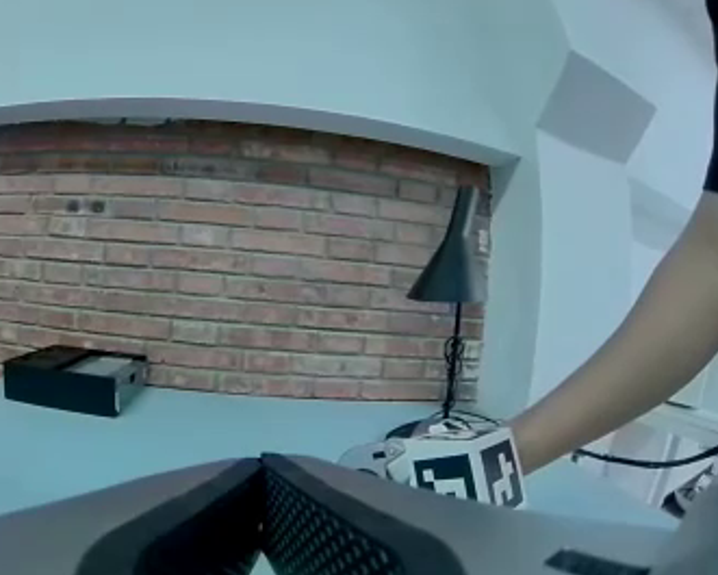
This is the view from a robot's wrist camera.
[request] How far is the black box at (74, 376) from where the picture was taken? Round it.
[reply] 43 cm
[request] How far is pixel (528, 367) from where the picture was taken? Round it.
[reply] 77 cm
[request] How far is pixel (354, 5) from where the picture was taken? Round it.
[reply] 70 cm
